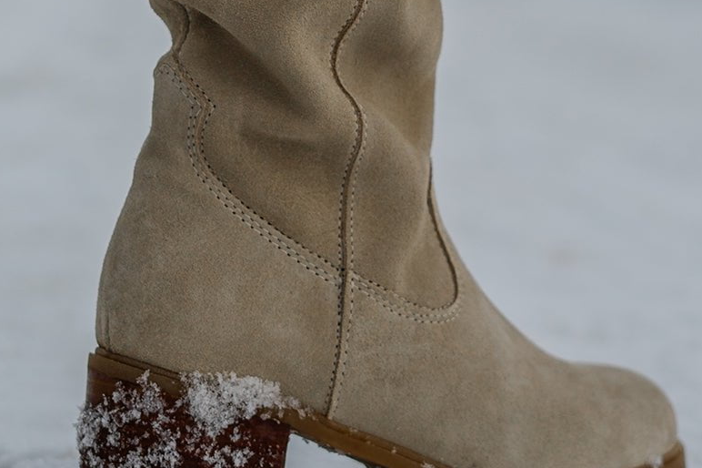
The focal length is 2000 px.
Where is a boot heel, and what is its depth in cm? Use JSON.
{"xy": [179, 445], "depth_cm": 85.9}
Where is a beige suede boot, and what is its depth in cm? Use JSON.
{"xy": [315, 45], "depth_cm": 90.0}
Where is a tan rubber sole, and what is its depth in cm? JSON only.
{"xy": [252, 461], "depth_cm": 86.9}
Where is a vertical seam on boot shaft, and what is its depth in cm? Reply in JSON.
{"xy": [338, 49], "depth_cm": 90.8}
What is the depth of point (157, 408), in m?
0.864
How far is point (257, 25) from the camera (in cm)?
88.8
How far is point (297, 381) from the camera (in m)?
0.885
